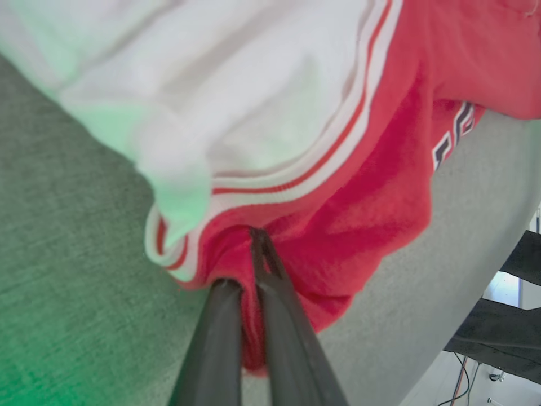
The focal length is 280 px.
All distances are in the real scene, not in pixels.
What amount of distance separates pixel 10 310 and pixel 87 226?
29 millimetres

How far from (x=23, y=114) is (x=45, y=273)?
4.4cm

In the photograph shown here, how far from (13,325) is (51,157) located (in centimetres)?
4.8

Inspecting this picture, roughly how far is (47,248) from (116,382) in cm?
5.0

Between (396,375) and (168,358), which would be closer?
(168,358)

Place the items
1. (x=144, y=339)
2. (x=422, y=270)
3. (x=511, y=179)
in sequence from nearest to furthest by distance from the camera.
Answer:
1. (x=144, y=339)
2. (x=422, y=270)
3. (x=511, y=179)

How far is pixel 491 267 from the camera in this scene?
305 millimetres

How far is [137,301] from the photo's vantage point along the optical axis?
89 mm

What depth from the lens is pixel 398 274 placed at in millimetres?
182

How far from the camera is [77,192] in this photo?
0.253 ft

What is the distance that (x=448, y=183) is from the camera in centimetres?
20.6

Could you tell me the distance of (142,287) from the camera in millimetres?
90

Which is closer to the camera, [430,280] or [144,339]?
[144,339]

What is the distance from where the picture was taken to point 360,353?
0.169 metres

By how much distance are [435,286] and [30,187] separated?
0.254 meters

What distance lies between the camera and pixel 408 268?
189 millimetres

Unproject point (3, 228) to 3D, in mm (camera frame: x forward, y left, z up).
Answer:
(68, 71, -7)

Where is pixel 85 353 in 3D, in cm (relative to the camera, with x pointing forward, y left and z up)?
(8.2, 5.7, -4.7)

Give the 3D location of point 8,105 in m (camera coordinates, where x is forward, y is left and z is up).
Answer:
(0.067, 0.070, 0.026)

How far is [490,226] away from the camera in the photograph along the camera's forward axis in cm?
27.9

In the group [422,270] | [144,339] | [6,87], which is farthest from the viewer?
[422,270]

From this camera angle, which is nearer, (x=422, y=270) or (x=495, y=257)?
(x=422, y=270)
